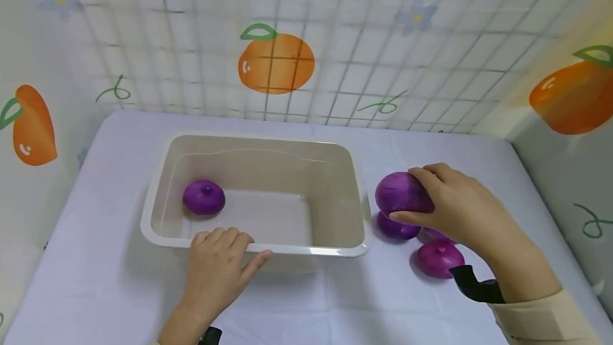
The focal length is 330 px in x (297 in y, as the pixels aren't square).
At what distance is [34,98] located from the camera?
51.3 centimetres

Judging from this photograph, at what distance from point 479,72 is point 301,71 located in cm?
35.5

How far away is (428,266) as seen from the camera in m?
0.609

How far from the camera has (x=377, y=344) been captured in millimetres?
541

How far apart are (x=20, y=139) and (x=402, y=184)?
0.590 meters

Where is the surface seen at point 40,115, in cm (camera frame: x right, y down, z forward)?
(-48.5, -11.9, 53.4)

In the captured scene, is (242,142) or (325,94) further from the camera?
(325,94)

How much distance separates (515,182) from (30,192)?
106.2 cm

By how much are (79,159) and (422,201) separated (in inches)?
30.35

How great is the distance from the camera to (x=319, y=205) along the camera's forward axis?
0.652 meters

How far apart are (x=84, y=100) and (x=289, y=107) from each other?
500 millimetres

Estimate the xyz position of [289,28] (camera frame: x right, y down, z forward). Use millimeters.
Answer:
(-33, -290, 610)

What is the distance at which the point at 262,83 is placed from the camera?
2.365ft

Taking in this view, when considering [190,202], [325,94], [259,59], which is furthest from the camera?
[325,94]

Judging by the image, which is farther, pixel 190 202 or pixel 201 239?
pixel 190 202

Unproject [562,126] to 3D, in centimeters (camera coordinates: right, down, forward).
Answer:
(52.8, -10.5, 79.1)

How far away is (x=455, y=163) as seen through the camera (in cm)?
81.5

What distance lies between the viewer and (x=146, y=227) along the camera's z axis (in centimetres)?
40.7

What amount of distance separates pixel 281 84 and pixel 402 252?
45.6 cm

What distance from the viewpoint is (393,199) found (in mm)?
431

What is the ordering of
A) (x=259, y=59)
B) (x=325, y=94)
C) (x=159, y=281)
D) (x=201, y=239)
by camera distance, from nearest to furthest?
(x=201, y=239) → (x=159, y=281) → (x=259, y=59) → (x=325, y=94)

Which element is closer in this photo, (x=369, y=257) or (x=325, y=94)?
(x=369, y=257)

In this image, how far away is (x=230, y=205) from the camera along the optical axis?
24.55 inches
